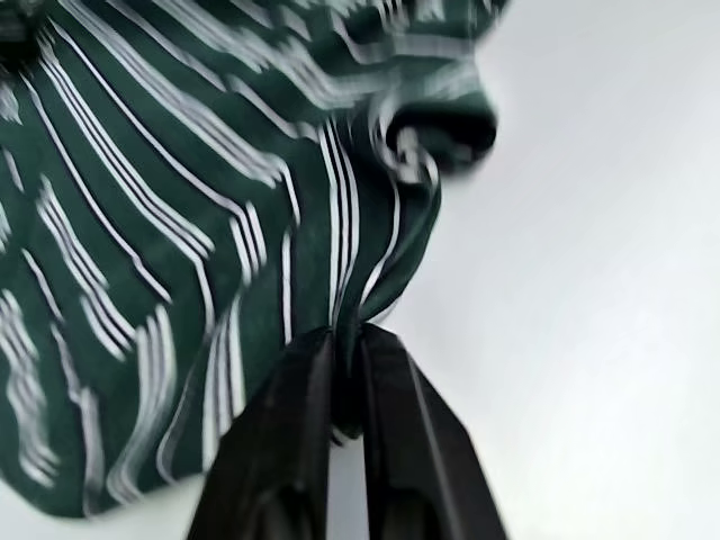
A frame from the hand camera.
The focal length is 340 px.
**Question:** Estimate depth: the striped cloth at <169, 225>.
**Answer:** I'd estimate 15.7 centimeters.

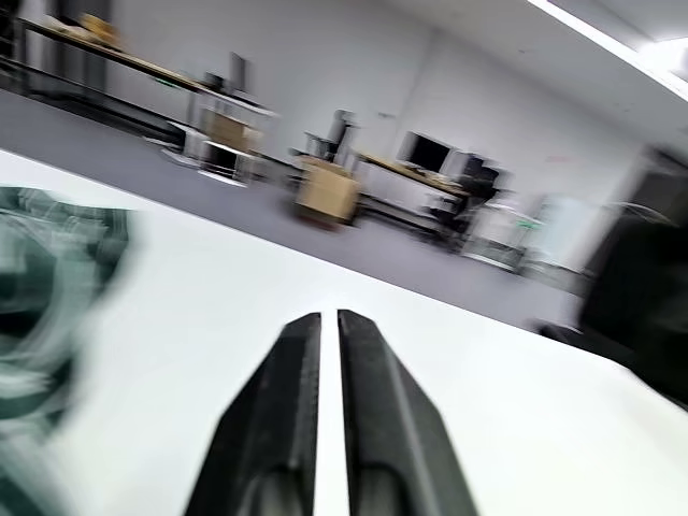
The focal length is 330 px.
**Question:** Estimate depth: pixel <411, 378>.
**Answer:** I'd estimate 6.8 centimeters.

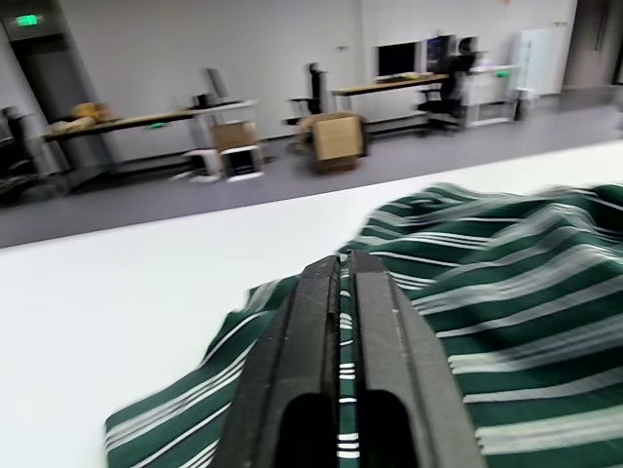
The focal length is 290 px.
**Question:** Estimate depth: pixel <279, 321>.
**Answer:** I'd estimate 6.6 centimeters.

